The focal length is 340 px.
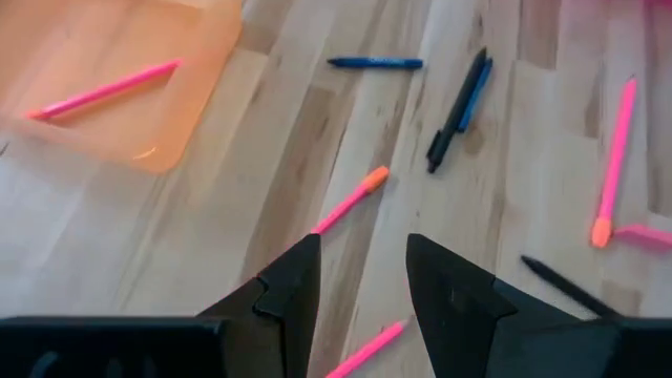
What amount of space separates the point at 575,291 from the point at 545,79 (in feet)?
0.657

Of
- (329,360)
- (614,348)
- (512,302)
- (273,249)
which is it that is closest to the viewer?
(614,348)

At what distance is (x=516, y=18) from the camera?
0.353m

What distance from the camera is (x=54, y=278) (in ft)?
0.793

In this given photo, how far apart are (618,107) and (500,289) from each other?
0.361 metres

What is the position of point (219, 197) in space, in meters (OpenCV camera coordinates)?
(-0.094, 0.004, 0.270)

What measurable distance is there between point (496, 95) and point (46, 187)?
391mm

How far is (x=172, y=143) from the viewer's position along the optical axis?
281 millimetres

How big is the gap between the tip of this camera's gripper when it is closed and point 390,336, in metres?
0.157

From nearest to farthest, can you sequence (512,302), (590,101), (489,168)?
(512,302), (489,168), (590,101)

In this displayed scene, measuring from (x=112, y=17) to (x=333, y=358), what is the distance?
363 millimetres

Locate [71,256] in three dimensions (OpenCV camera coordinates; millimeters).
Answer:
(-196, 47, 247)

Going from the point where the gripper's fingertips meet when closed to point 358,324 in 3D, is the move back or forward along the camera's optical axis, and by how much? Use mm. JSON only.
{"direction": "forward", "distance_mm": 135}

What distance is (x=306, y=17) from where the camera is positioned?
0.336 metres

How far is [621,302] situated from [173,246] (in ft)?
1.137

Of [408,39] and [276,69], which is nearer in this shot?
[276,69]

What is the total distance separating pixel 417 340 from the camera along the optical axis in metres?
0.244

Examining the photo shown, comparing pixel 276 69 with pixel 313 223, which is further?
pixel 276 69

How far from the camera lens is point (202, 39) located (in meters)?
0.317

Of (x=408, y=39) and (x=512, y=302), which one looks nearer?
(x=512, y=302)

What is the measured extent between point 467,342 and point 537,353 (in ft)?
0.068

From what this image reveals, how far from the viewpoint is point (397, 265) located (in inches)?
10.27

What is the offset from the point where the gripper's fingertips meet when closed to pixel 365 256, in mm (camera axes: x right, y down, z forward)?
(11, 30, 152)

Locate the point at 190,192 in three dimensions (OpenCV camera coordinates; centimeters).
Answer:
(-11.7, 0.0, 26.9)

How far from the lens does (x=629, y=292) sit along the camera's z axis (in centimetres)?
26.5

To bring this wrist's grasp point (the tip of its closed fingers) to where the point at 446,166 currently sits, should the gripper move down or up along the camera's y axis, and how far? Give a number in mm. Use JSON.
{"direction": "up", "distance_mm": 41}

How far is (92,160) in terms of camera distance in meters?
0.273
